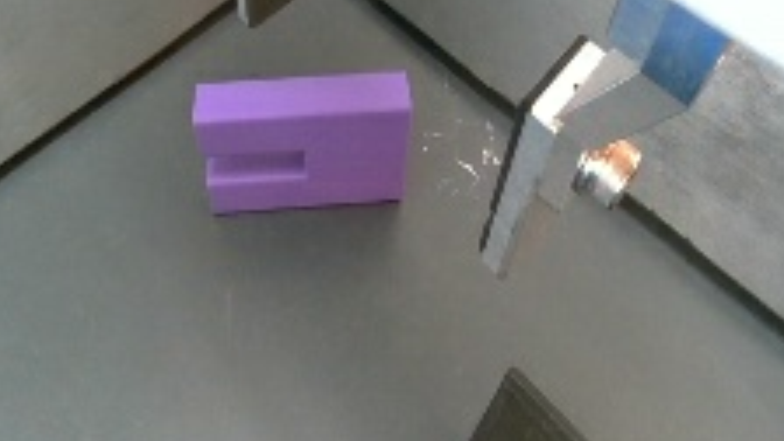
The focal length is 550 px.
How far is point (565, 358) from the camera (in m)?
0.251
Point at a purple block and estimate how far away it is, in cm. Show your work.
Position in the image: (306, 141)
Edges: (202, 149), (408, 135)
Span in pixels = sqrt((408 - 202)**2 + (149 - 135)**2) = 206 px
Real span ~ 9.7 cm
Depth = focal length * real span / span in pixels = 550 * 9.7 / 206 = 25.9 cm
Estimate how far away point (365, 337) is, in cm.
25.6
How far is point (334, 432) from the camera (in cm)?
23.5
